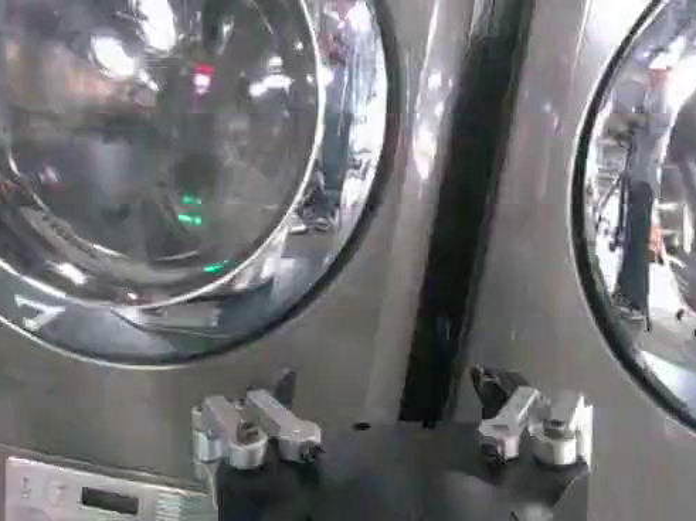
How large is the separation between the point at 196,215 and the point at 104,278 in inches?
5.10

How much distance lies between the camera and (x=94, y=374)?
59.5 cm

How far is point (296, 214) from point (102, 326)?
0.276 m

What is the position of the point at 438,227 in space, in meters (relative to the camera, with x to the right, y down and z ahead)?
(0.111, -0.040, 0.570)

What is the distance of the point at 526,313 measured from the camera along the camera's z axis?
0.563 meters

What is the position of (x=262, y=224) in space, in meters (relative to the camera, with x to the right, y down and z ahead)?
(-0.098, -0.042, 0.551)

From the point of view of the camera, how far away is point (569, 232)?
54.7 cm

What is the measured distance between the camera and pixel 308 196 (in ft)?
1.737

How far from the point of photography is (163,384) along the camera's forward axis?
59.0 cm

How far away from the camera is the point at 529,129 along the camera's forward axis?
53.5 cm

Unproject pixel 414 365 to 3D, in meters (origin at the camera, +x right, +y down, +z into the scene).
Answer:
(0.086, 0.135, 0.596)

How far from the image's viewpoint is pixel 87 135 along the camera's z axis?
1.855 feet

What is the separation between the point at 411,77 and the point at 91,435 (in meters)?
0.591

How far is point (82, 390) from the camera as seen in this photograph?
598 millimetres

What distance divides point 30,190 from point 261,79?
31.0 cm

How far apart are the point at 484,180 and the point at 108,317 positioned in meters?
0.482

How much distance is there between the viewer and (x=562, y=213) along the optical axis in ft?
1.789

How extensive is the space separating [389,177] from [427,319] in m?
0.180
